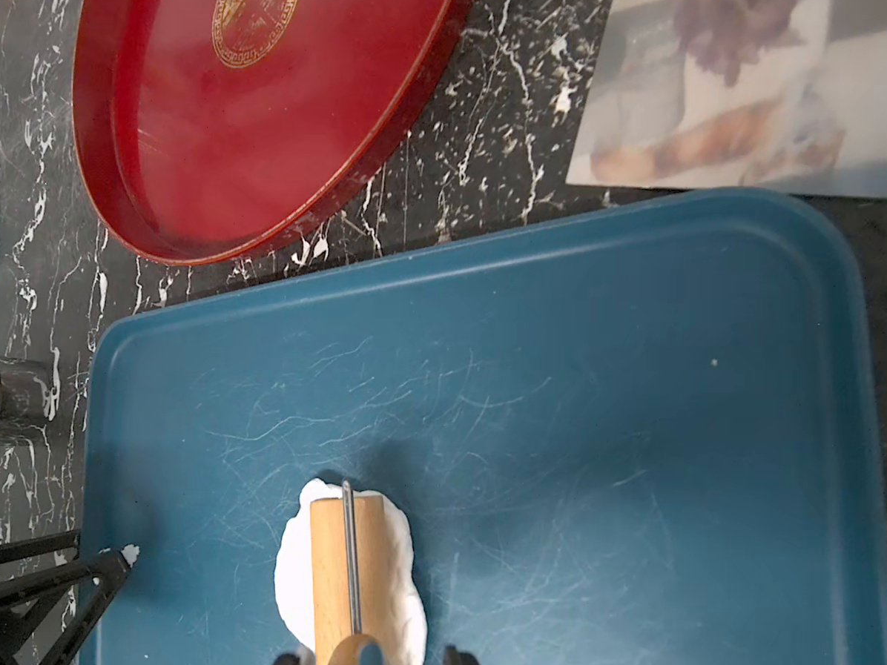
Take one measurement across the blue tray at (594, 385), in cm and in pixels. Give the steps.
Real span ~ 39.5 cm
Edges: (84, 511), (882, 511)
Span in pixels = 882 - 84 = 798 px
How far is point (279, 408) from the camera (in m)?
0.262
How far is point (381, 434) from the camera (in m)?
0.228
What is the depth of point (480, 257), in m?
0.210
